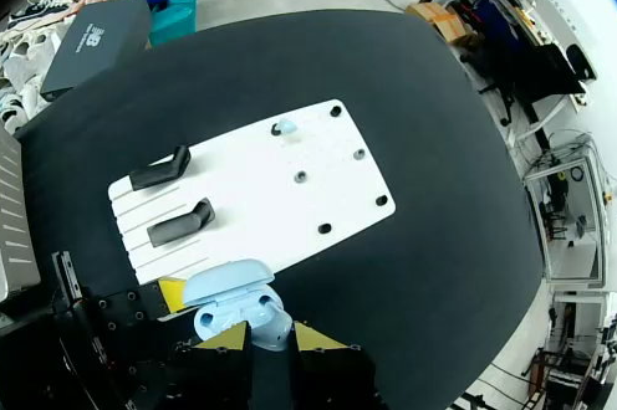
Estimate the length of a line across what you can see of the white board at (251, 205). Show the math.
True span ≈ 15.8 cm
Opposite edges: (224, 135), (277, 271)
Span in the image = √((277 − 224)² + (271 − 135)²) = 146 px
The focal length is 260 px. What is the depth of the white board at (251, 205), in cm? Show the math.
Depth = focal length × true span / span in the image = 260 × 15.8 / 146 = 28.1 cm
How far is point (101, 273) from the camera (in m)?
0.24
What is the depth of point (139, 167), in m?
0.27
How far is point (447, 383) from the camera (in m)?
0.29
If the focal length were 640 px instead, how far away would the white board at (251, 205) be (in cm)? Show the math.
Depth = focal length × true span / span in the image = 640 × 15.8 / 146 = 69.3 cm
